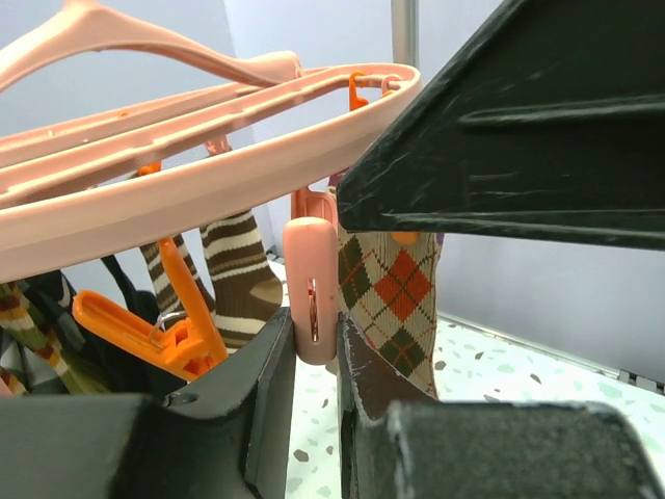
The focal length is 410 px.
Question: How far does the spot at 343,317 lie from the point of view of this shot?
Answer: I'd say 0.132 meters.

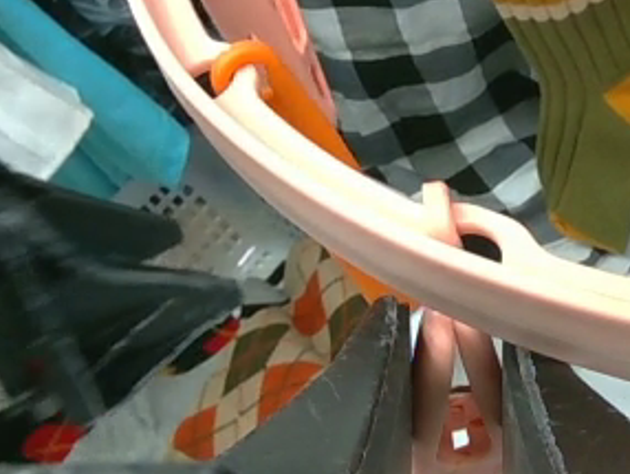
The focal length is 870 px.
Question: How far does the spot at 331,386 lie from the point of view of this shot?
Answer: I'd say 0.104 meters.

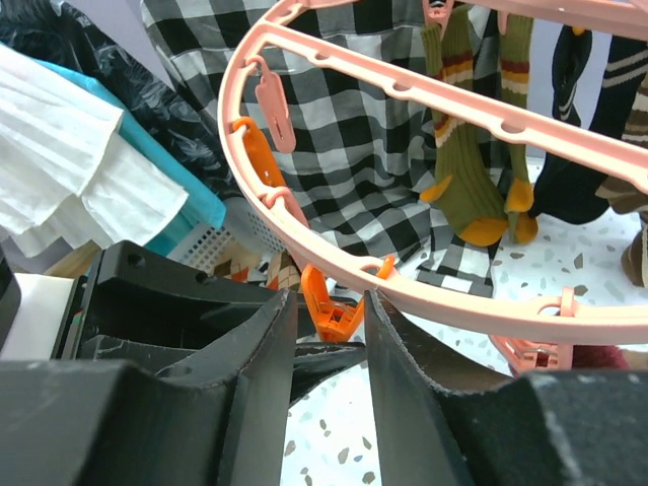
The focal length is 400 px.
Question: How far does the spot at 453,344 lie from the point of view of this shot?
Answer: I'd say 0.523 meters.

